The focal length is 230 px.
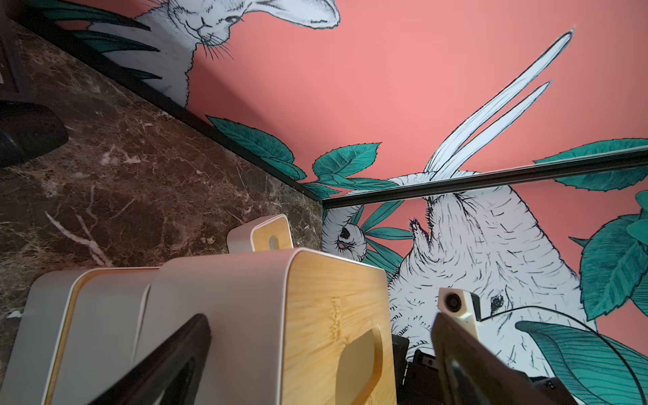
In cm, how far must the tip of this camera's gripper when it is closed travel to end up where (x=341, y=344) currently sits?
5.1

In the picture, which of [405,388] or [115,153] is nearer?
[405,388]

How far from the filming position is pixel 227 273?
109mm

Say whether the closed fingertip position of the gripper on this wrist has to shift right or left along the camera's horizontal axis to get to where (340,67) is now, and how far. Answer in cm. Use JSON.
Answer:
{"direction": "right", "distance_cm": 3.3}

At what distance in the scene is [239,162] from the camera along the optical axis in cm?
47.5

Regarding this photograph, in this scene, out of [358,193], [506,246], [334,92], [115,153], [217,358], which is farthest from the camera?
[358,193]

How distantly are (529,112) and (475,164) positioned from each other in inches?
7.63

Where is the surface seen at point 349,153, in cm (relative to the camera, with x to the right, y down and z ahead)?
(7.9, -10.1, 57.0)

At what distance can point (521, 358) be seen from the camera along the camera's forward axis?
0.55 metres

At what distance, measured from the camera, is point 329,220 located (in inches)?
34.93

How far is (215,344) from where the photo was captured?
9.9cm

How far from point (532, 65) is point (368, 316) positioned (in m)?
0.43

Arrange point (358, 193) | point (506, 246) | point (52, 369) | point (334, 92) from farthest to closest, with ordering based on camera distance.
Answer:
point (358, 193) → point (506, 246) → point (334, 92) → point (52, 369)

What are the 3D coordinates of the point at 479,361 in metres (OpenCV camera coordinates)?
(0.049, 0.047, 0.069)

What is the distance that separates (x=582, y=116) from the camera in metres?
0.45

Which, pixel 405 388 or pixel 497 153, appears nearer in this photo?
pixel 405 388

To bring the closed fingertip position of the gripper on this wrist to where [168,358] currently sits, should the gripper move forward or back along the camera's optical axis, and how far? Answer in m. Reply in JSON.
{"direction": "back", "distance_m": 0.024}

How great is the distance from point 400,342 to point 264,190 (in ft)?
1.28

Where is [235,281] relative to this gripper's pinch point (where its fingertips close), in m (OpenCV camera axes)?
(-0.038, -0.014, 0.010)

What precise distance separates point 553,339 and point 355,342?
68.6cm

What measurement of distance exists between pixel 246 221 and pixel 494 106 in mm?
526

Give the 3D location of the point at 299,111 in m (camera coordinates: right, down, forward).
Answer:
(-0.035, -0.148, 0.422)

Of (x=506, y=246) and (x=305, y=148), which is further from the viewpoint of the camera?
(x=506, y=246)

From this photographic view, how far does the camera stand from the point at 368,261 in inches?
30.61

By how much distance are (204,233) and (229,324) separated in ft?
1.05

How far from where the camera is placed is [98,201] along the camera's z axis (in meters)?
0.26

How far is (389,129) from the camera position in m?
0.48
